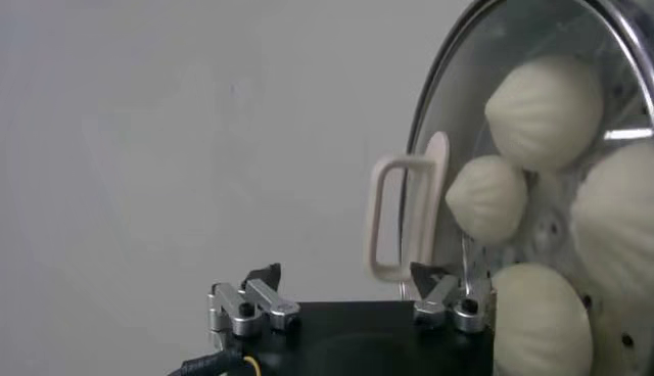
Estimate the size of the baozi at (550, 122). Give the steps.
Physical size ≈ 7.3 cm
Opposite edges: (530, 62), (564, 165)
Apparent size = sqrt((564 - 530)^2 + (165 - 62)^2) = 108 px
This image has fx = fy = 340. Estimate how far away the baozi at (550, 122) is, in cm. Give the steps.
Distance = focal length * physical size / apparent size = 340 * 7.3 / 108 = 23.0 cm
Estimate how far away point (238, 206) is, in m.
0.538
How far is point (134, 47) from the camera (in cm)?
52.2
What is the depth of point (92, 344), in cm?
55.4
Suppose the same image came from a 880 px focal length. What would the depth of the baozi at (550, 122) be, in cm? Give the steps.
Distance = focal length * physical size / apparent size = 880 * 7.3 / 108 = 59.5 cm
